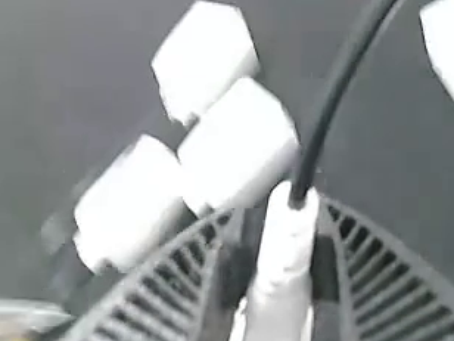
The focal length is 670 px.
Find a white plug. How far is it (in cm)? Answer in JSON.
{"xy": [269, 340], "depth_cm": 12.0}
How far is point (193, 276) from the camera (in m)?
0.11
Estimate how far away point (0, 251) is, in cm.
32.7
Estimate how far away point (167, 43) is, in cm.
37.1
